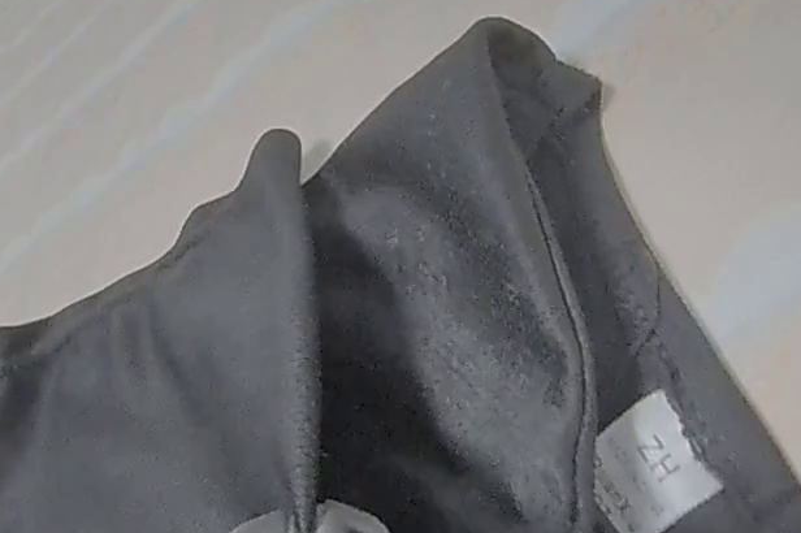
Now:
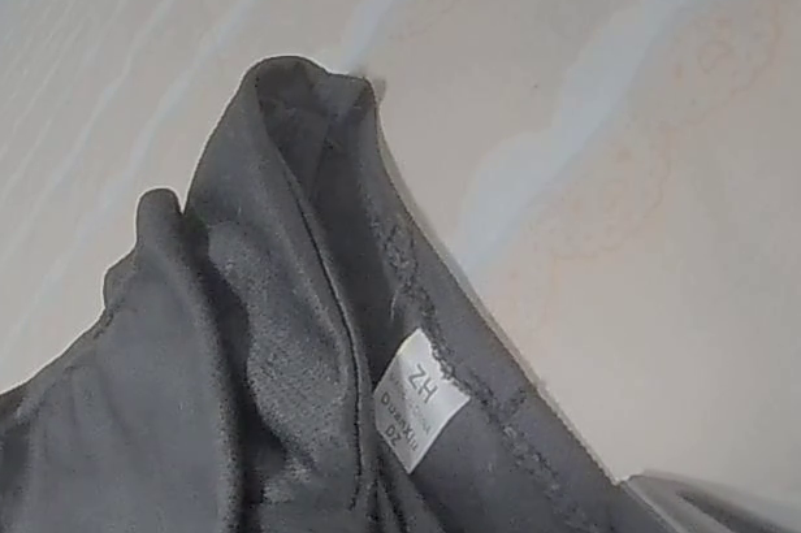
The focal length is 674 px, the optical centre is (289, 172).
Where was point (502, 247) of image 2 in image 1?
[775, 322]
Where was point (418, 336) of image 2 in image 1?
[657, 399]
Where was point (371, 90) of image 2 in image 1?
[600, 93]
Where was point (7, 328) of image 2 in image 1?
[9, 238]
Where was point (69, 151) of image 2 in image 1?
[119, 57]
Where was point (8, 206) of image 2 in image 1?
[24, 99]
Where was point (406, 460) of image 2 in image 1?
out of view
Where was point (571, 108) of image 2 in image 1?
out of view
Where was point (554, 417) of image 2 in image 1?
out of view
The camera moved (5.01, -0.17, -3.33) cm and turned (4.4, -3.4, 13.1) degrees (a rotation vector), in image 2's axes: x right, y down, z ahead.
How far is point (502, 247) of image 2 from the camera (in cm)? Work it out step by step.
In image 1: (775, 322)
Lens distortion: too large to triangulate
Depth by eye ≈ 12.2 cm
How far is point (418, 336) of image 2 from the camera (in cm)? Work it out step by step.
In image 1: (657, 399)
Lens distortion: too large to triangulate
Depth by eye ≈ 12.7 cm
